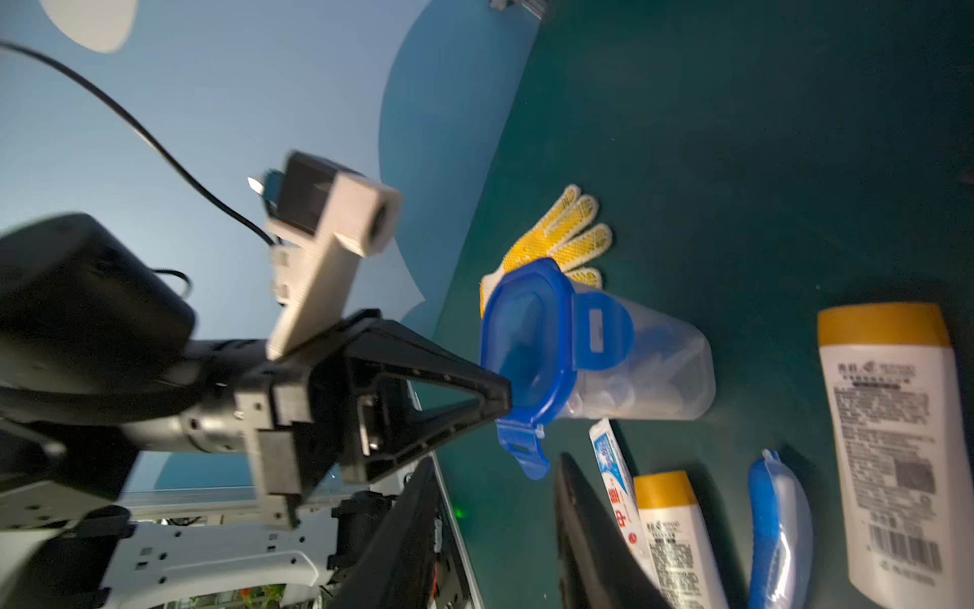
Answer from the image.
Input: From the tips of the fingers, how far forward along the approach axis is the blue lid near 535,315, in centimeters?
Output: 9.4 centimeters
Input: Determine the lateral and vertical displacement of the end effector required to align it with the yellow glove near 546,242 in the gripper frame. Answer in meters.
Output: 0.069 meters to the right / 0.055 meters down
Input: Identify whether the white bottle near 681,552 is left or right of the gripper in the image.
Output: Right
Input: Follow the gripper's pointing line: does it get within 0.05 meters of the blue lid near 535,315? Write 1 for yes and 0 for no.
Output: 1
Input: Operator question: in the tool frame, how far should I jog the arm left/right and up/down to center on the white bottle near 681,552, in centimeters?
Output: 11.6 centimeters to the right / 13.9 centimeters down
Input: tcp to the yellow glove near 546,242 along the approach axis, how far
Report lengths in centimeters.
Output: 33.5 centimeters
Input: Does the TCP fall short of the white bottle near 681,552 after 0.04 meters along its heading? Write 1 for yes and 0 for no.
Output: 1
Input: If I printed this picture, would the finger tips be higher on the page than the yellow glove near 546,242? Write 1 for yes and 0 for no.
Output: 0
